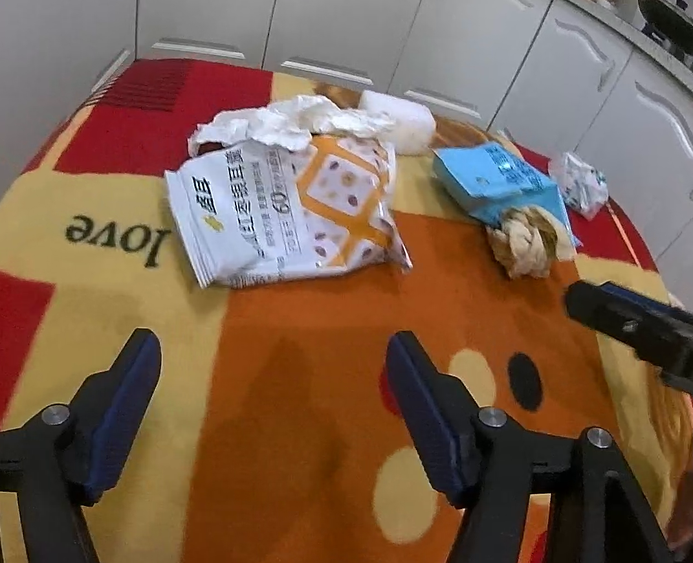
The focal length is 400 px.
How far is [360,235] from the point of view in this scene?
19.9 centimetres

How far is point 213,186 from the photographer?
19.7cm

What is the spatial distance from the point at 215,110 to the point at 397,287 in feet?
0.60

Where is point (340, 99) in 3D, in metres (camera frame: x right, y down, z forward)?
(-0.002, -0.158, 0.324)

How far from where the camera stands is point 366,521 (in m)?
0.14

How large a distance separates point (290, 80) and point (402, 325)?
0.805 ft

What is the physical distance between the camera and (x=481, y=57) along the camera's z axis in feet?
4.00

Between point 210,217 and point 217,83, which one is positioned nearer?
point 210,217

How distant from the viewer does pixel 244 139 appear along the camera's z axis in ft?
0.68

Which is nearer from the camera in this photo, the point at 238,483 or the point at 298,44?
the point at 238,483

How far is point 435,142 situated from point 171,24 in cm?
116.7

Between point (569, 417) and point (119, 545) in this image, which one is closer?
point (119, 545)

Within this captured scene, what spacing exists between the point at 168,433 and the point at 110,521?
4.3 centimetres

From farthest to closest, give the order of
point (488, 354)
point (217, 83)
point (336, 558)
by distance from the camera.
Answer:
point (217, 83) > point (488, 354) > point (336, 558)

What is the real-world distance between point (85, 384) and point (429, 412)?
0.274ft

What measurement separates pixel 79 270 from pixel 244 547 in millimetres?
143

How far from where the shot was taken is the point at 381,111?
10.63 inches

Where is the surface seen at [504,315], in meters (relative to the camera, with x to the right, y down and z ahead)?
(0.096, 0.022, 0.229)

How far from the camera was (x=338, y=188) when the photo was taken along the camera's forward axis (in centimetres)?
20.6

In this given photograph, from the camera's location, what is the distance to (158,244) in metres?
0.18

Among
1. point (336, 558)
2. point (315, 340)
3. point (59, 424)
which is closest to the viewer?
point (59, 424)

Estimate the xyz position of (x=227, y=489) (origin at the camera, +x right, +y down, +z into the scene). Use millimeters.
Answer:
(-41, 79, 130)

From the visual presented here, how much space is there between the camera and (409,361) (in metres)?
0.11
